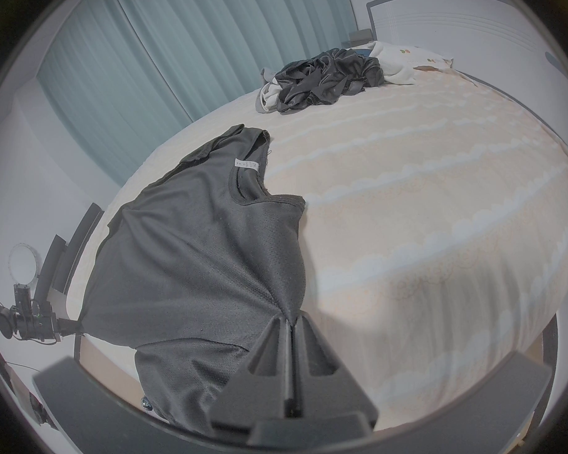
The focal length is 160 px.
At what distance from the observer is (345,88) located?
30.3cm

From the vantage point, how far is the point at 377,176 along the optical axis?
0.142 meters

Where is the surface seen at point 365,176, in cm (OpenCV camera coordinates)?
(8.2, -5.1, 14.7)

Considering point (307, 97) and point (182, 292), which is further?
point (307, 97)

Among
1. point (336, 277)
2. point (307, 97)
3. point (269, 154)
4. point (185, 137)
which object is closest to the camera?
point (336, 277)

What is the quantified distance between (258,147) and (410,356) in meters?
0.308

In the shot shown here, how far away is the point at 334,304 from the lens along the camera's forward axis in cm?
9.5

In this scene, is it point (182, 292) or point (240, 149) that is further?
point (240, 149)

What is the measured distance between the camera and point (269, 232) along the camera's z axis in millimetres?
120

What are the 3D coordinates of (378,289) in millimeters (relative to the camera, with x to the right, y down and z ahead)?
(61, 40, 90)

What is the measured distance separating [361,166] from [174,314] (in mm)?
241

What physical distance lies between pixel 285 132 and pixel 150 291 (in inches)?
12.39

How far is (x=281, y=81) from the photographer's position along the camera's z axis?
0.307 metres

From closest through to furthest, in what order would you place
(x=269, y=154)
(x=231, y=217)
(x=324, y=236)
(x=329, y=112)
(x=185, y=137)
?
1. (x=324, y=236)
2. (x=231, y=217)
3. (x=269, y=154)
4. (x=329, y=112)
5. (x=185, y=137)

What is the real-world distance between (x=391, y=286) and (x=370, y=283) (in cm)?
1.4

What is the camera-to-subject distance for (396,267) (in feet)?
0.306

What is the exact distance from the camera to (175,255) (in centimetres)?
16.1

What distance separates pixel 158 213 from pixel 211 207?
0.136 m

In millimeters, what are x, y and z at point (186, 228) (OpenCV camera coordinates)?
(-125, 1, 187)

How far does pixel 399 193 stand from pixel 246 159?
218 millimetres

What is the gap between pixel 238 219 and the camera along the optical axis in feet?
0.486

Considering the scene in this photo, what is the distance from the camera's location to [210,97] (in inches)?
45.60
